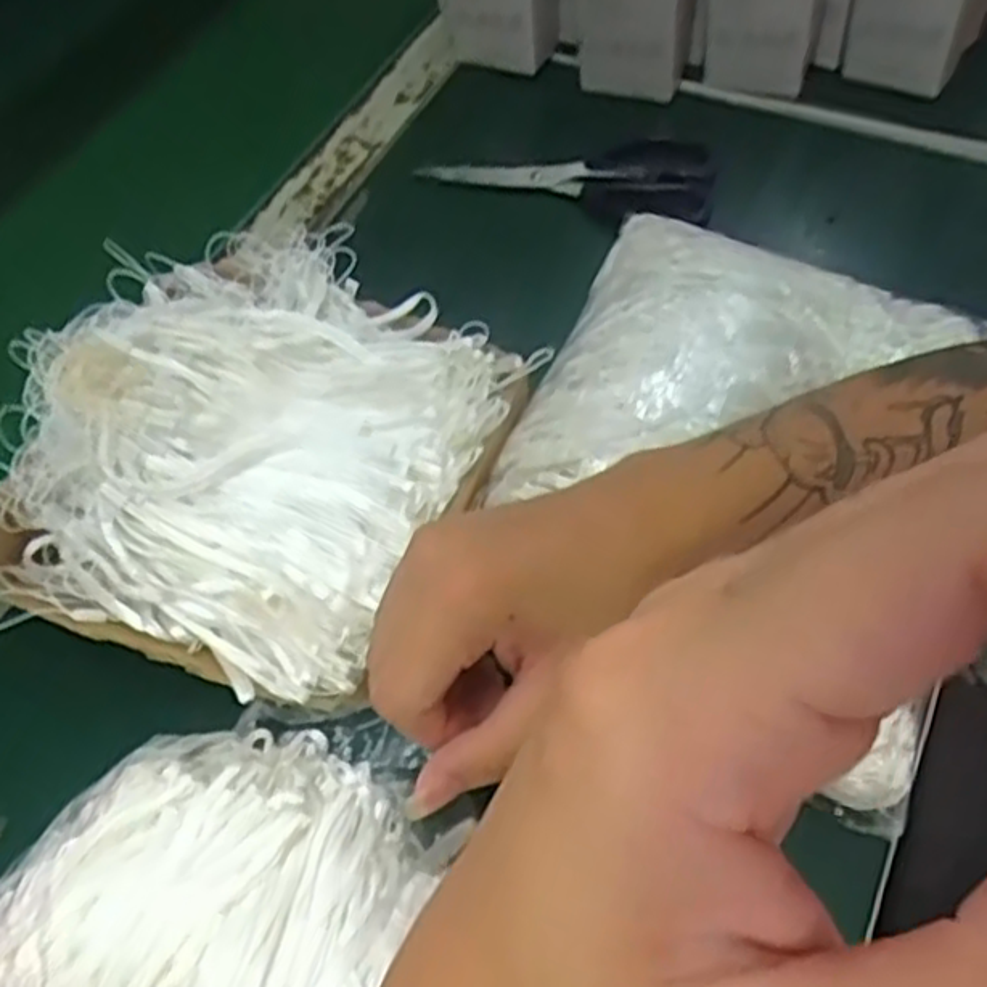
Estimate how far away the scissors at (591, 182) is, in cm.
61.9
